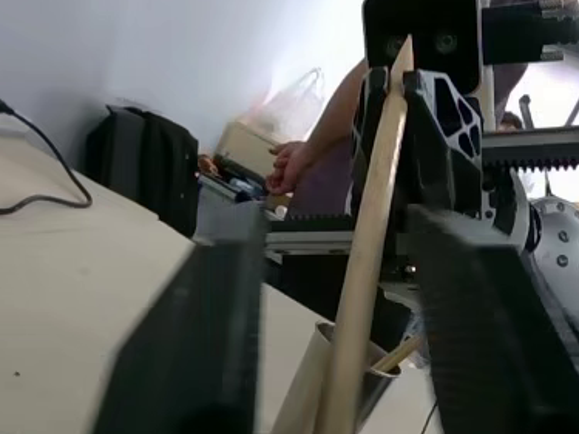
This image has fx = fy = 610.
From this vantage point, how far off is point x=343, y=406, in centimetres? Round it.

Approx. 8 centimetres.

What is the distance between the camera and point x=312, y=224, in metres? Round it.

Approx. 0.20 metres.

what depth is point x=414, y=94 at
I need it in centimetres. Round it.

Approx. 13 centimetres.

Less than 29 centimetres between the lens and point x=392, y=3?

Yes.

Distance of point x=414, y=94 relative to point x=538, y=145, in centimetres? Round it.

Approx. 8 centimetres.

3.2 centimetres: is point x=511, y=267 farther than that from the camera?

Yes.

